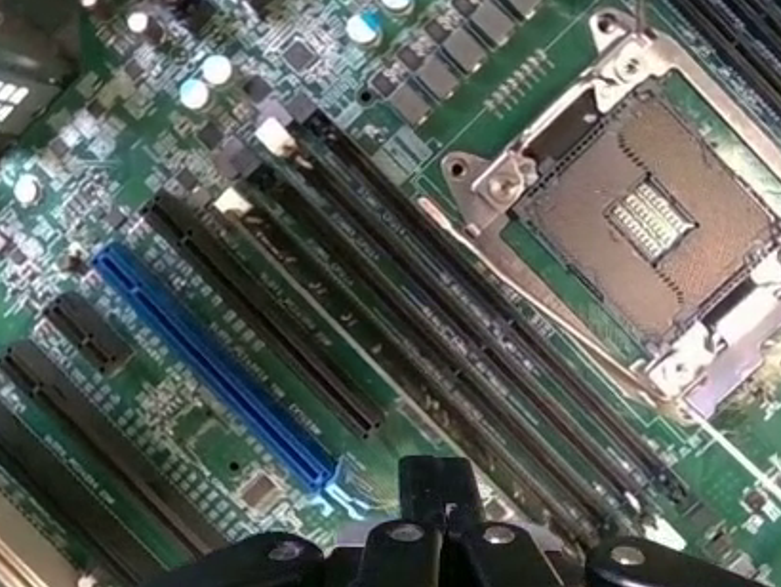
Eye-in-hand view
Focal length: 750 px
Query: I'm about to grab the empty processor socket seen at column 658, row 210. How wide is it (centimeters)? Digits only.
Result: 5.9
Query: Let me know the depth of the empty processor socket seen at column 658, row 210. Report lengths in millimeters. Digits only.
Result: 207
